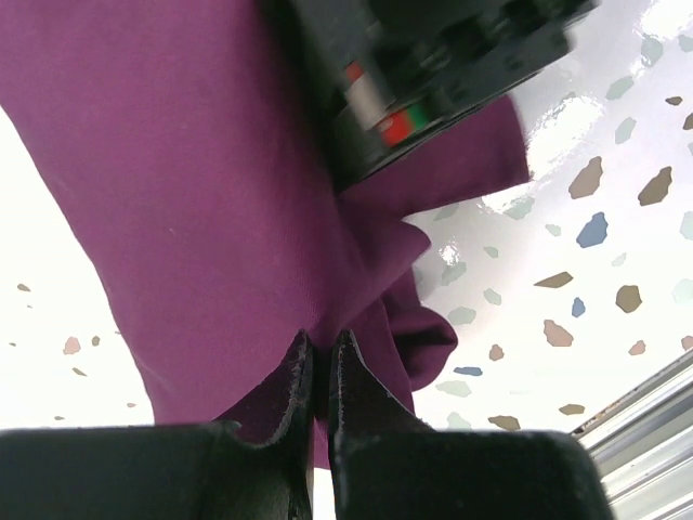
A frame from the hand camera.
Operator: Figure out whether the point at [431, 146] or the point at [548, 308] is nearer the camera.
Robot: The point at [431, 146].
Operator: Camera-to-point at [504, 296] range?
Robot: About 227 millimeters.
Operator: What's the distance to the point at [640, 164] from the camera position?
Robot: About 192 millimeters.
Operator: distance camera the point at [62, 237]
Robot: About 263 millimeters.
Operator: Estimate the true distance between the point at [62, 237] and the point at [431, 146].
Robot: About 233 millimeters.
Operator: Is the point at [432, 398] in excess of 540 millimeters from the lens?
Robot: No.
